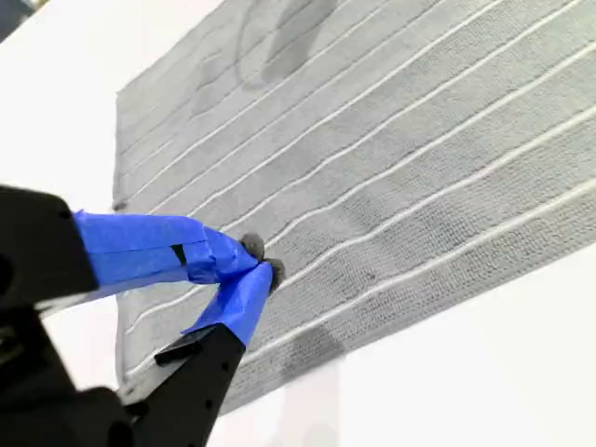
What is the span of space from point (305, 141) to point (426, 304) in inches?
3.97

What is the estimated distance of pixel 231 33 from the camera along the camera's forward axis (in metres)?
0.281

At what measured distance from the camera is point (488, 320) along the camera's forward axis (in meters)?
0.147

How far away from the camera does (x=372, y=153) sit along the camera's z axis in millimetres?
189

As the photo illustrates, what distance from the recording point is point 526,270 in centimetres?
14.3

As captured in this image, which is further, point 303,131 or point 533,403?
point 303,131

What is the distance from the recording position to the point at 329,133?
0.677 ft

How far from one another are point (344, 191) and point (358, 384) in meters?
0.082

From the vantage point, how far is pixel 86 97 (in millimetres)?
359

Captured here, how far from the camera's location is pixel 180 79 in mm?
295

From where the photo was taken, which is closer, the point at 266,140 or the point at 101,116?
the point at 266,140

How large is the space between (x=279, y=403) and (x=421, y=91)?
149mm

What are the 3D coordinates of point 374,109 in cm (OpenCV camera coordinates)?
(3.4, -5.3, 19.6)

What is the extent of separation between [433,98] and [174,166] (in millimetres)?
161

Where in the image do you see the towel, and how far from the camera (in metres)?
(391,158), 0.183 metres

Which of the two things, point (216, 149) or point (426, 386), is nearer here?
point (426, 386)

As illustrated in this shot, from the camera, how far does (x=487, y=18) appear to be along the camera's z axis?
18.0 cm

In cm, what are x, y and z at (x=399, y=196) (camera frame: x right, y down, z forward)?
(4.1, -1.1, 17.5)
